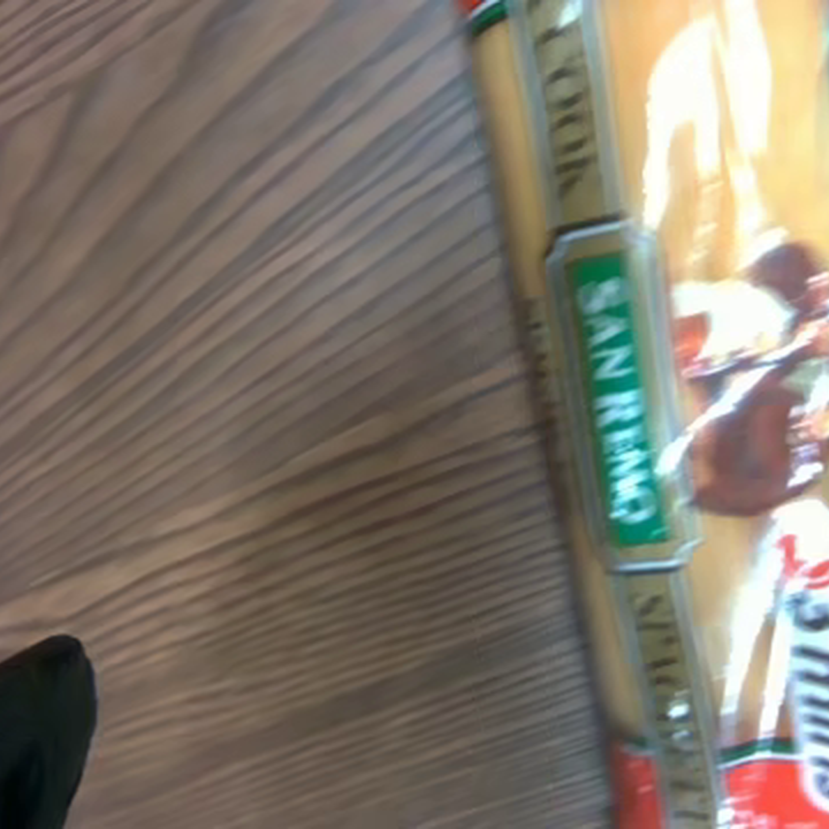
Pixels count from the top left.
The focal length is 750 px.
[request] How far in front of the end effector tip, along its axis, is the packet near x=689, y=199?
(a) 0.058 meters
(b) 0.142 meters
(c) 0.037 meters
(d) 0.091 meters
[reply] (d)
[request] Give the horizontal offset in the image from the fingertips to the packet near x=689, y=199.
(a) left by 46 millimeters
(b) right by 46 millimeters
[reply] (b)
